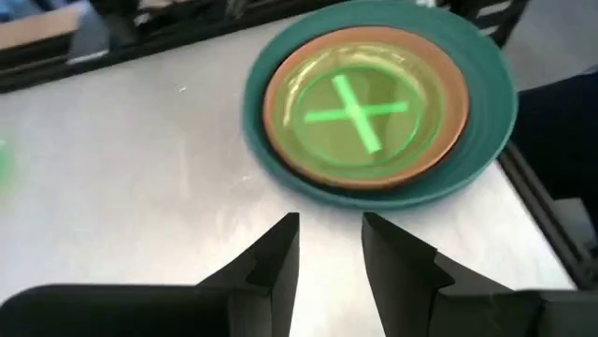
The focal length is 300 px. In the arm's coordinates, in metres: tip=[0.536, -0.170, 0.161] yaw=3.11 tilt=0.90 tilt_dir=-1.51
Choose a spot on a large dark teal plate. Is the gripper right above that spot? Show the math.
Large dark teal plate: at (488, 112)
Spot straight below the gripper: (337, 295)
Offset right in the image ≈ 0.140 m
Offset up in the image ≈ 0.137 m
Image right, in the arm's axes = (cos(yaw), sin(yaw)) = (cos(3.11), sin(3.11)) = (-1.000, 0.032)
Image up, in the arm's axes = (-sin(yaw), cos(yaw)) = (-0.032, -1.000)
Move = offset right × image right + offset up × image up = 0.140 × (-1.000, 0.032) + 0.137 × (-0.032, -1.000) = (-0.144, -0.133) m
New position = tip + move = (0.536, -0.170) + (-0.144, -0.133) = (0.392, -0.303) m
Length of the move = √((-0.144)² + (-0.133)²) = 0.196 m
Lined up (within 0.02 m)? 0.196 ≥ 0.02, so no
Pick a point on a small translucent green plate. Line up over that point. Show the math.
Small translucent green plate: at (355, 111)
Spot straight below the gripper: (337, 295)
Offset right in the image ≈ 0.027 m
Offset up in the image ≈ 0.154 m
Image right, in the arm's axes = (cos(yaw), sin(yaw)) = (cos(3.11), sin(3.11)) = (-1.000, 0.032)
Image up, in the arm's axes = (-sin(yaw), cos(yaw)) = (-0.032, -1.000)
Move = offset right × image right + offset up × image up = 0.027 × (-1.000, 0.032) + 0.154 × (-0.032, -1.000) = (-0.032, -0.153) m
New position = tip + move = (0.536, -0.170) + (-0.032, -0.153) = (0.504, -0.323) m
Length of the move = √((-0.032)² + (-0.153)²) = 0.156 m
Lined up to begin with (within 0.02 m)? 0.156 ≥ 0.02, so no
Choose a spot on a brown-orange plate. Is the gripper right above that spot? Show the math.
Brown-orange plate: at (448, 75)
Spot straight below the gripper: (337, 295)
Offset right in the image ≈ 0.114 m
Offset up in the image ≈ 0.179 m
Image right, in the arm's axes = (cos(yaw), sin(yaw)) = (cos(3.11), sin(3.11)) = (-1.000, 0.032)
Image up, in the arm's axes = (-sin(yaw), cos(yaw)) = (-0.032, -1.000)
Move = offset right × image right + offset up × image up = 0.114 × (-1.000, 0.032) + 0.179 × (-0.032, -1.000) = (-0.120, -0.175) m
New position = tip + move = (0.536, -0.170) + (-0.120, -0.175) = (0.416, -0.345) m
Length of the move = √((-0.120)² + (-0.175)²) = 0.212 m
Lined up (within 0.02 m)? 0.212 ≥ 0.02, so no
